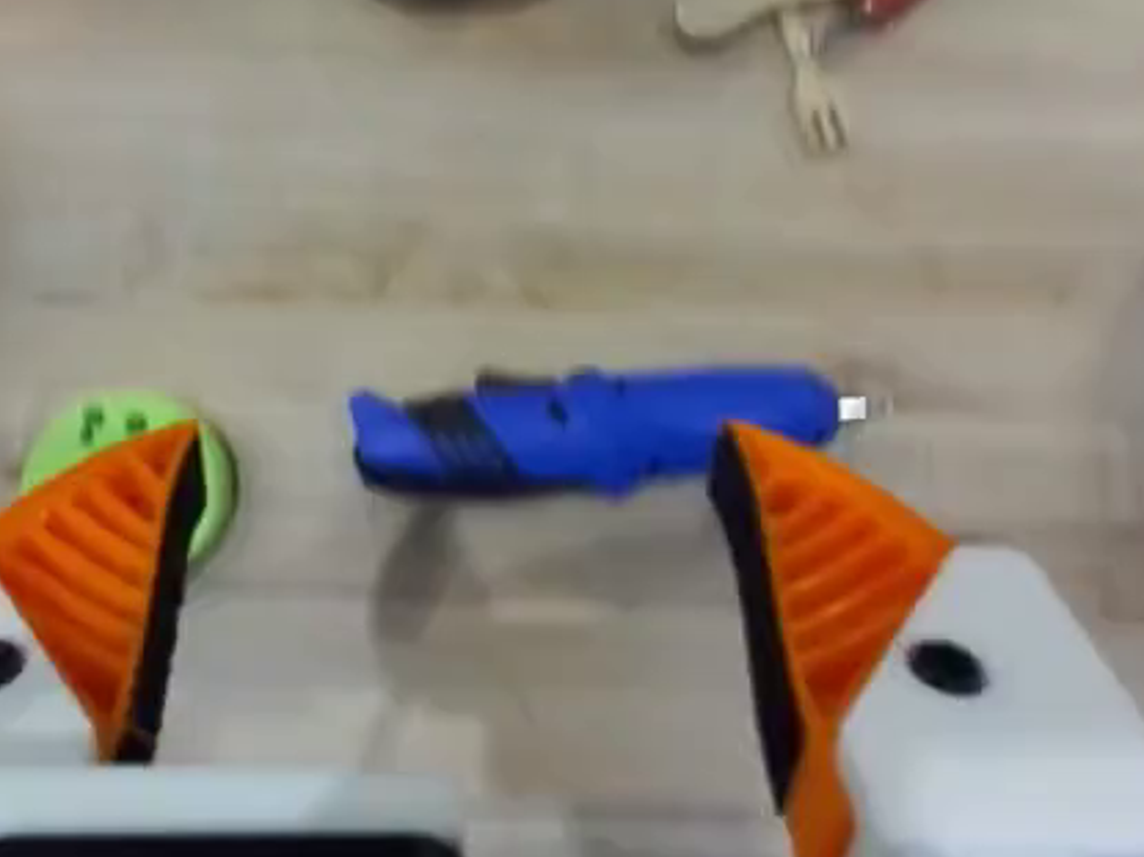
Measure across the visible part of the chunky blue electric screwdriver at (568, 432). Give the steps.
Real size ≈ 20.1 cm
Edge pixels: (355, 439), (842, 425)
Apparent size = √((842 - 355)² + (439 - 425)²) = 487 px
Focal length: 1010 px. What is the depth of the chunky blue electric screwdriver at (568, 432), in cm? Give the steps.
Distance = focal length · real size / apparent size = 1010 · 20.1 / 487 = 41.7 cm
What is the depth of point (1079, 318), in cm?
45.8
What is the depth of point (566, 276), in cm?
47.1
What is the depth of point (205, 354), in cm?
46.8
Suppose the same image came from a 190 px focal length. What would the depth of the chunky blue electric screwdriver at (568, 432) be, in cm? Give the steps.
Distance = focal length · real size / apparent size = 190 · 20.1 / 487 = 7.8 cm
